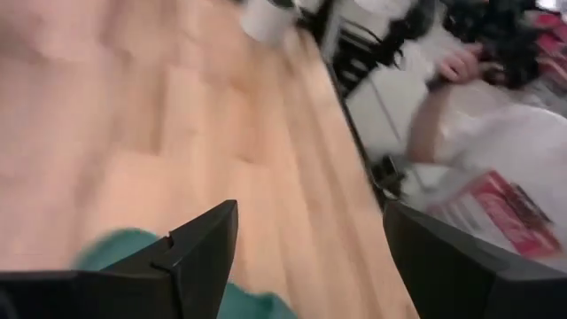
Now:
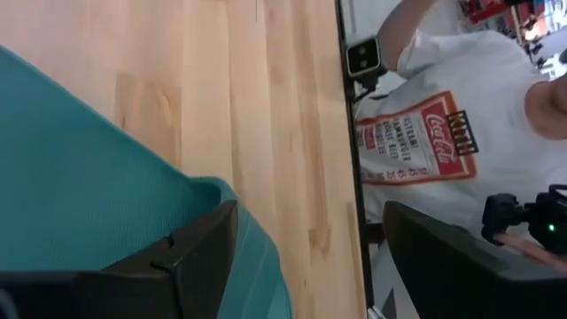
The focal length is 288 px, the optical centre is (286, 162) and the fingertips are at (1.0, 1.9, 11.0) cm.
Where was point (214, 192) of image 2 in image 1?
[269, 304]
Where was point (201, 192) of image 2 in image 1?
[262, 306]
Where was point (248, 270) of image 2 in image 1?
out of view
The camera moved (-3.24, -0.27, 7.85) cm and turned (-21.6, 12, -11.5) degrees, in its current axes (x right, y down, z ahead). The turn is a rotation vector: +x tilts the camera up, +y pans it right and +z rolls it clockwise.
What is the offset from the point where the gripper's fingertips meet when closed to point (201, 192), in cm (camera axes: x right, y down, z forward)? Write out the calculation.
Same point in image 1: (262, 306)
Lens distortion: small, but there's too little parallax to triangulate reliably
Estimated depth ~ 17.9 cm
Right of the camera = (x - centre x) * depth / focal length = (201 - 286) * 17.9 / 288 = -5.3 cm
Down from the camera = (y - centre y) * depth / focal length = (192 - 162) * 17.9 / 288 = 1.9 cm
From the fingertips = (right, down, depth) - fingertips = (-5.3, 1.9, 17.9) - (1.0, 1.9, 11.0) = (-6.3, 0.0, 6.9) cm
Would the fingertips close on that exact spot? no
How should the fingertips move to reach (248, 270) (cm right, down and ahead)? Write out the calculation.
Same point in image 1: out of view, so can't triangulate
Estimated depth ~ 16.7 cm
Right of the camera = (x - centre x) * depth / focal length = (248 - 286) * 16.7 / 288 = -2.2 cm
Down from the camera = (y - centre y) * depth / focal length = (270 - 162) * 16.7 / 288 = 6.3 cm
From the fingertips = (right, down, depth) - fingertips = (-2.2, 6.3, 16.7) - (1.0, 1.9, 11.0) = (-3.2, 4.4, 5.7) cm
Would the fingertips close on that exact spot? no
